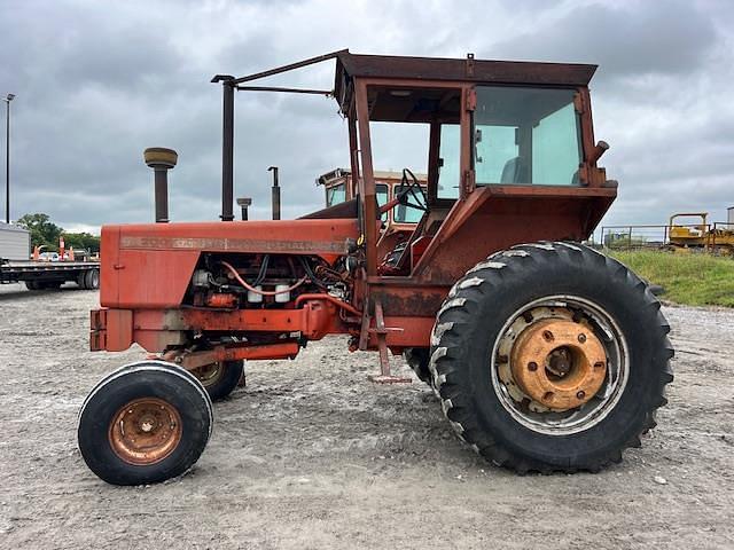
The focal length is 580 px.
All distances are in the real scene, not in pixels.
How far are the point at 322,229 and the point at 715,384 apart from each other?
4.36 m

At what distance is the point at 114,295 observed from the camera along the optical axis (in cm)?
397

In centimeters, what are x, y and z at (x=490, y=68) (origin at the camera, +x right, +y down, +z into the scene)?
(80, -134, 377)

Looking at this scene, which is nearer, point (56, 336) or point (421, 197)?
point (421, 197)

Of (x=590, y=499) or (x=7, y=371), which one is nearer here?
(x=590, y=499)

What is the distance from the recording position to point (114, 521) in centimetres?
281

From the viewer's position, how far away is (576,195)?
12.1 ft

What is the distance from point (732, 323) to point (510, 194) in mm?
8867

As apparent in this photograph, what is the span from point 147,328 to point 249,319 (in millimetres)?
706

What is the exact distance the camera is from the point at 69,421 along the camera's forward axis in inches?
176

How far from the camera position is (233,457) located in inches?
144

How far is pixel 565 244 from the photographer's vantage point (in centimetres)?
359

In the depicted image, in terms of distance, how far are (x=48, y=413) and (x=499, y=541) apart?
375cm

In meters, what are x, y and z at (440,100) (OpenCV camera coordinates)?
(0.55, -1.31, 4.36)

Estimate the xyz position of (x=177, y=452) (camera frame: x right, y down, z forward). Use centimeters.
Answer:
(-106, 99, 326)

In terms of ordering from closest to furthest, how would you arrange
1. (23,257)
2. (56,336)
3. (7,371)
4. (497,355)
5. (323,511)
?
(323,511), (497,355), (7,371), (56,336), (23,257)

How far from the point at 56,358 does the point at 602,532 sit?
21.7ft

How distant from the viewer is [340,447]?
387 centimetres

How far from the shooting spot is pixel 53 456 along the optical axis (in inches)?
145

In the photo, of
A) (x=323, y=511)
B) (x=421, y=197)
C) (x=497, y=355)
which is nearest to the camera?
(x=323, y=511)

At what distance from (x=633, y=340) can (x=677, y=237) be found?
23.6 meters

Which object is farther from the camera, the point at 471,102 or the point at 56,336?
the point at 56,336

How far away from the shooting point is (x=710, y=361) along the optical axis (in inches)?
275
